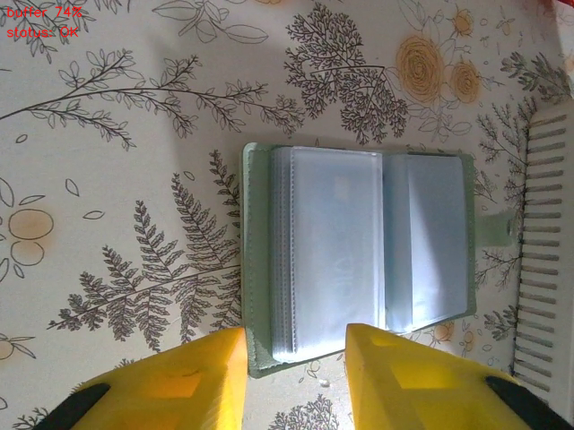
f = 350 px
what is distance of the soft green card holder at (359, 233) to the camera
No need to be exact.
17 centimeters.
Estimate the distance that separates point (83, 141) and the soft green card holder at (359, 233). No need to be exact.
12 centimeters.
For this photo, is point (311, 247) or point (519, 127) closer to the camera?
Point (311, 247).
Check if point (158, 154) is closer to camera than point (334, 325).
Yes.
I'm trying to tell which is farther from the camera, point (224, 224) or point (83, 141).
Point (224, 224).
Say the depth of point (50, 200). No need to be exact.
12 centimeters.
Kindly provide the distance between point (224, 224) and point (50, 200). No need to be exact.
7 centimeters.
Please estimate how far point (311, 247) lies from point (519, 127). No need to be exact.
21 centimeters.
